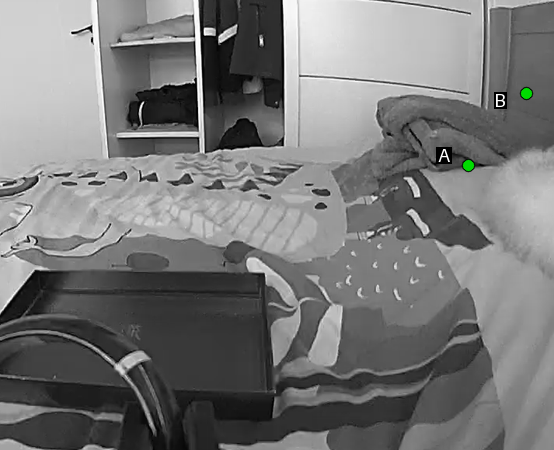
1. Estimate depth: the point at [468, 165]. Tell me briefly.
I'd estimate 89.3 centimeters.
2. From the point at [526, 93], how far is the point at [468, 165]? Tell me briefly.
roughly 50.0 centimeters
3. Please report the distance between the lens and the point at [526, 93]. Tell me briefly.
117.4 centimeters, roughly.
